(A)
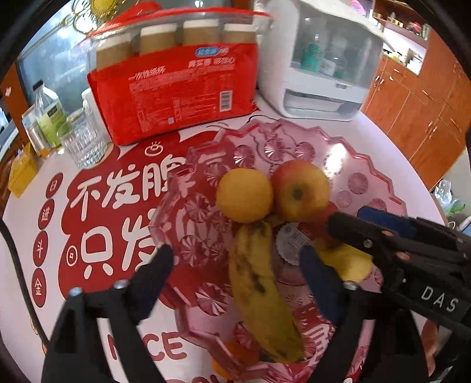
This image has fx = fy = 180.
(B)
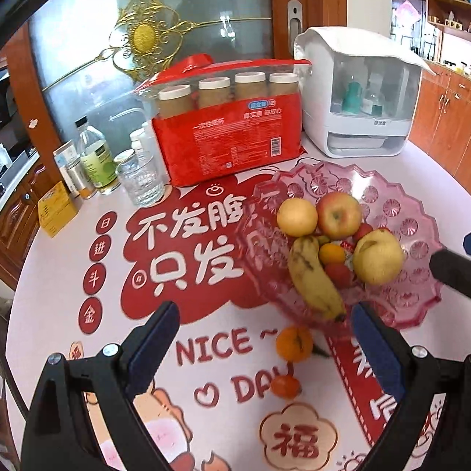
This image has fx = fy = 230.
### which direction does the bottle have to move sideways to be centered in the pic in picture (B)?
right

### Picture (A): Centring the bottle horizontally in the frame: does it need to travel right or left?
left

